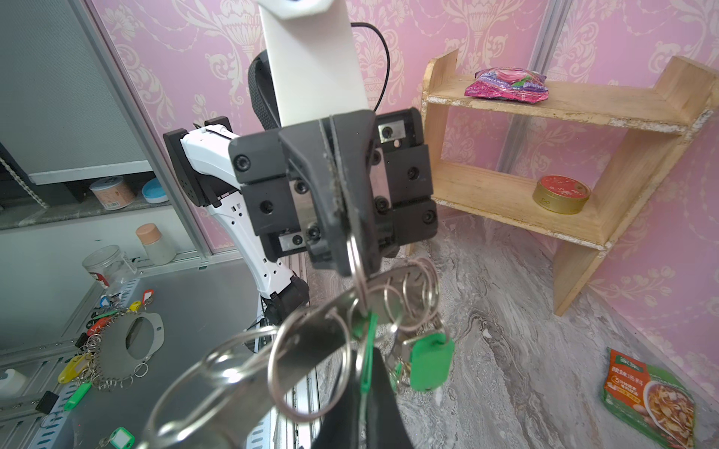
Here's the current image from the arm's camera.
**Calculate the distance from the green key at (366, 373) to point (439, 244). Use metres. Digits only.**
0.762

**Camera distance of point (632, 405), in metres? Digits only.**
0.463

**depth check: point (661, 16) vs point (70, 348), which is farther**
point (70, 348)

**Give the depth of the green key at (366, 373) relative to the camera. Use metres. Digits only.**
0.078

